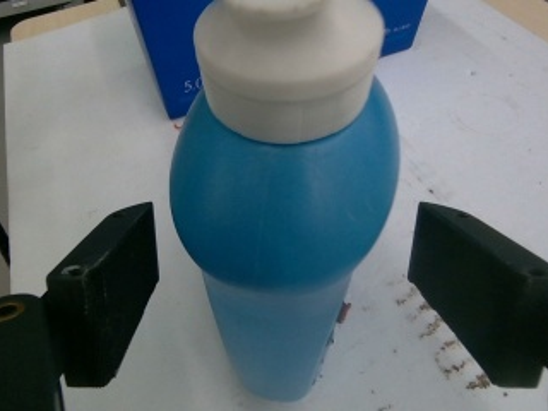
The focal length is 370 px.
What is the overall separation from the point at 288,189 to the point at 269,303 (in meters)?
0.03

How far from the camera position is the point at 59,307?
0.216 ft

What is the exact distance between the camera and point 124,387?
0.20 m

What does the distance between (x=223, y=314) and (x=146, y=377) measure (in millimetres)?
131

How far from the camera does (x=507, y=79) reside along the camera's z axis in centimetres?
34.5

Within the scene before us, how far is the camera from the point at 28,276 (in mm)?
239

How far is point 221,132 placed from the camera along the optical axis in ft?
0.23

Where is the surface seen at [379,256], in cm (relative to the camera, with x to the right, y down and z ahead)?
(6.8, 3.3, 24.6)

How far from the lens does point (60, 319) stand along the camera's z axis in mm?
67

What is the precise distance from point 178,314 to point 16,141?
226 millimetres

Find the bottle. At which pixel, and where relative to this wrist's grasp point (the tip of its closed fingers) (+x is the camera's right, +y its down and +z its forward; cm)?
(281, 213), offset (0.0, -0.5, -4.2)

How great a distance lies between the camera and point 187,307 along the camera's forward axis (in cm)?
22.8

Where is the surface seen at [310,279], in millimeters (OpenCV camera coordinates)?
(7, 15, 76)

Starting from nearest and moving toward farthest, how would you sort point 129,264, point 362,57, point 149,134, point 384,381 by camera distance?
point 362,57 → point 129,264 → point 384,381 → point 149,134

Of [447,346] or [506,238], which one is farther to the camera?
[447,346]

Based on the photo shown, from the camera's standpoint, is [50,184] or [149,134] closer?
[50,184]

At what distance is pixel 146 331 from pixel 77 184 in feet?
0.45

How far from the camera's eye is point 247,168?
0.07 metres
